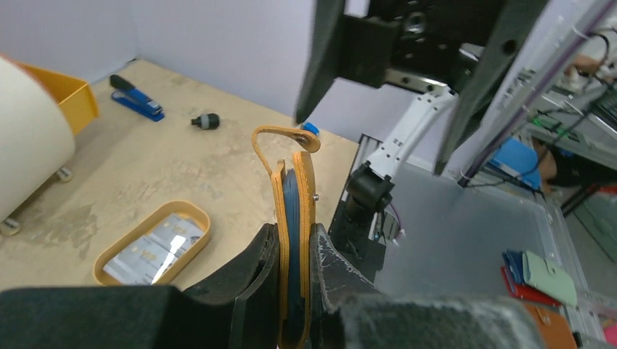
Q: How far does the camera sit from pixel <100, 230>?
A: about 55.1 cm
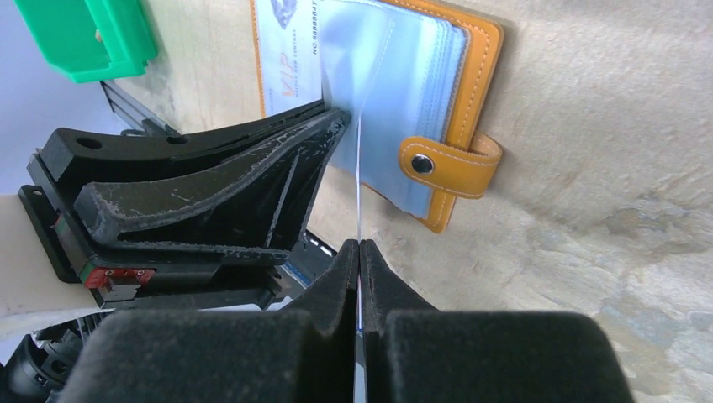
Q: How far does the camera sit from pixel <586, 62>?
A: about 11.3 cm
